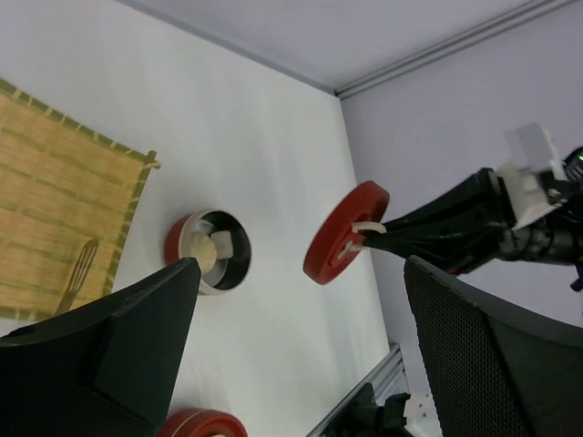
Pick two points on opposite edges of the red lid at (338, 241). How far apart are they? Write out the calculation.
Real size ≈ 10.9 cm
Endpoints: (313, 279), (376, 184)
Size in pixels = √((376 - 313)² + (279 - 184)²) = 114 px
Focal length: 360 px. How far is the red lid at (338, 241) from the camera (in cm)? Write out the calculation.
Distance = focal length · real size / size in pixels = 360 · 10.9 / 114 = 34.4 cm
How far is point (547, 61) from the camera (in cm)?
74.8
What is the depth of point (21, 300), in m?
0.326
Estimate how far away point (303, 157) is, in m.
0.780
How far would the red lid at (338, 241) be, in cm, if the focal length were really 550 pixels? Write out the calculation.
Distance = focal length · real size / size in pixels = 550 · 10.9 / 114 = 52.6 cm
